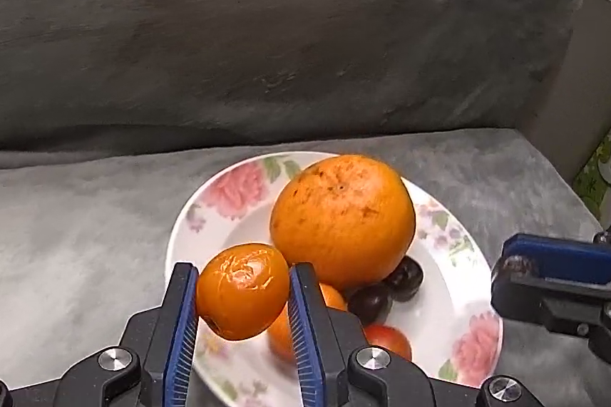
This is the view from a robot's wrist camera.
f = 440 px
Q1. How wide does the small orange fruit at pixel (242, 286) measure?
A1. 25 mm

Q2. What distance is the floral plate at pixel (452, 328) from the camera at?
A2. 204 mm

